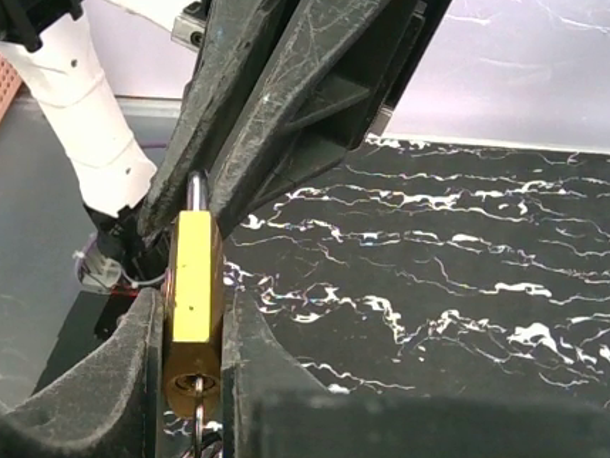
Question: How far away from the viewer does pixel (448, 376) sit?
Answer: around 59.9 cm

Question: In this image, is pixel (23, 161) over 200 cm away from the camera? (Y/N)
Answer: N

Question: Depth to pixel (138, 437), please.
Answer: around 8.1 cm

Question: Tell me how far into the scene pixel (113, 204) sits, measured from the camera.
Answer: around 57.6 cm

